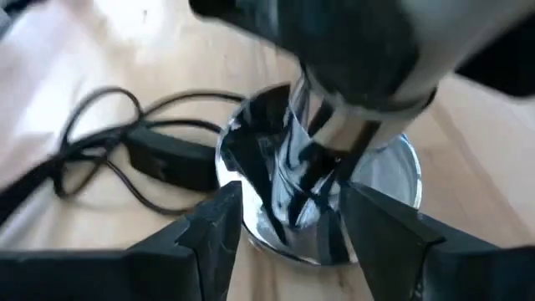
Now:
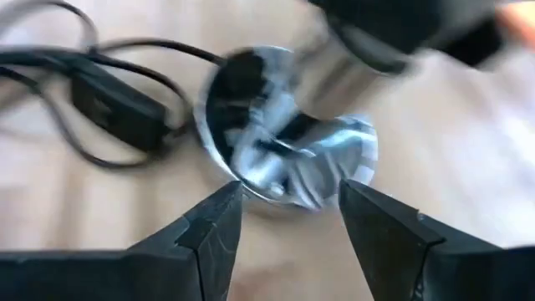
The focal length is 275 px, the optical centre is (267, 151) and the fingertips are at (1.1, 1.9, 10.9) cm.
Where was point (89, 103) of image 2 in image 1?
[144, 161]
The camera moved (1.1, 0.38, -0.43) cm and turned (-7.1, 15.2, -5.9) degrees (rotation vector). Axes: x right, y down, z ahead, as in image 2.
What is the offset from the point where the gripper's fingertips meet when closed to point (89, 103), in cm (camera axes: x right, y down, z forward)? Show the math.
Same point in image 1: (144, 161)
Lens distortion: too large to triangulate
Depth ≈ 15.4 cm
Right of the camera ≈ -10.2 cm
Down from the camera ≈ -2.7 cm
From the fingertips = (right, down, depth) − fingertips = (-10.2, -2.7, 15.4) − (1.1, 1.9, 10.9) = (-11.3, -4.6, 4.5) cm
Between the fingers? no
